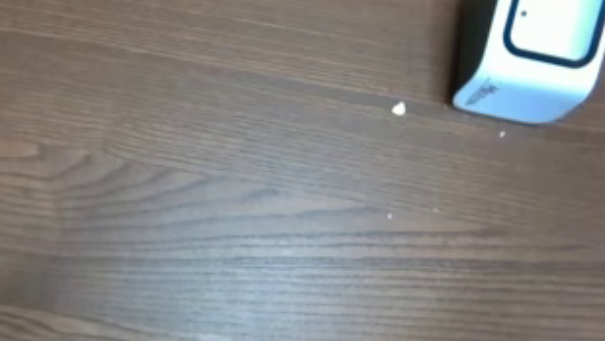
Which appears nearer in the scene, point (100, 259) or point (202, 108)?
point (100, 259)

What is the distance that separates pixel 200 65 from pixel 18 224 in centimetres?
19.0

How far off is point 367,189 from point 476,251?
10.0 centimetres

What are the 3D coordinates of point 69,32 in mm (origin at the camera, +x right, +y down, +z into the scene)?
(-185, -110, 488)

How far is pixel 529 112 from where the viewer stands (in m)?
0.550

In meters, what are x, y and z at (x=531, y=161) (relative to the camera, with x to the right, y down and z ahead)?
(0.183, -0.006, 0.566)

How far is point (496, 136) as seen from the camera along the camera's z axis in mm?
563

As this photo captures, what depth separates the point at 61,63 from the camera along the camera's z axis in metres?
0.481

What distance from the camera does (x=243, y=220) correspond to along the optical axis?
49.0 centimetres

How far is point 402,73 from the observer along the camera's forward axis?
555 mm

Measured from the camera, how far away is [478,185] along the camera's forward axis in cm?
54.8

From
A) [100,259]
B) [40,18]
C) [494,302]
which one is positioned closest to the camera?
[100,259]

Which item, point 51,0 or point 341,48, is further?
point 341,48

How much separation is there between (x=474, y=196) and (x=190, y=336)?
25.4 cm

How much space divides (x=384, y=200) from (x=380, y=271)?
56 millimetres

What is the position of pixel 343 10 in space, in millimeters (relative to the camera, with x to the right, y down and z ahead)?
(31, -132, 554)

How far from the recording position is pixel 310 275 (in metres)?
0.494

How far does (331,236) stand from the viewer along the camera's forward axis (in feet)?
1.660

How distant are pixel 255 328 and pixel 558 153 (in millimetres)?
293

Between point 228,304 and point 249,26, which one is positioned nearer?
point 228,304

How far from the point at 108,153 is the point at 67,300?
11.6 centimetres

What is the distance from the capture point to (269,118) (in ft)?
1.690

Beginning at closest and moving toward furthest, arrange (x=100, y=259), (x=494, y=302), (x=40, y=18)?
1. (x=100, y=259)
2. (x=40, y=18)
3. (x=494, y=302)
